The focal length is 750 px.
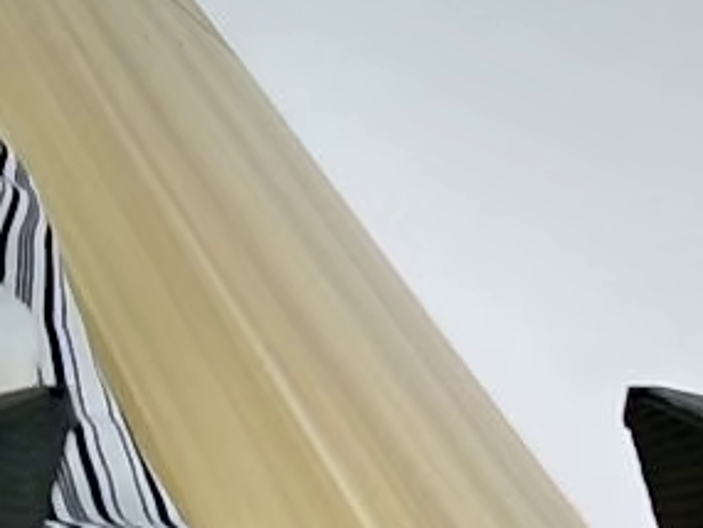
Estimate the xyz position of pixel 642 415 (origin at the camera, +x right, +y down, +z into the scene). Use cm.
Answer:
(3.7, 2.0, 9.8)

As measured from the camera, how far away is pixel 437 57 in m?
0.608

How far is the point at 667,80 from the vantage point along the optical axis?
1.814ft

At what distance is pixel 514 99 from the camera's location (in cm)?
58.5

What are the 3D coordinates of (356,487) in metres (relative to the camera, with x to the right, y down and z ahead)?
(0.003, 0.119, 0.391)

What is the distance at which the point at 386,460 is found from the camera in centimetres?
42.7

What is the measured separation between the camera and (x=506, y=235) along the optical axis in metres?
0.575

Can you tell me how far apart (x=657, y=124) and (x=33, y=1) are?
0.423 metres

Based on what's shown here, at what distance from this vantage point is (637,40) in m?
0.562

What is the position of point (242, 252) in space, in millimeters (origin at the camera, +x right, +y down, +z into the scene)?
(-69, -7, 472)

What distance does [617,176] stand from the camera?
55.6 cm

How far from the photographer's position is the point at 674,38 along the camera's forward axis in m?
0.554

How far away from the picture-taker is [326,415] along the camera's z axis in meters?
0.420
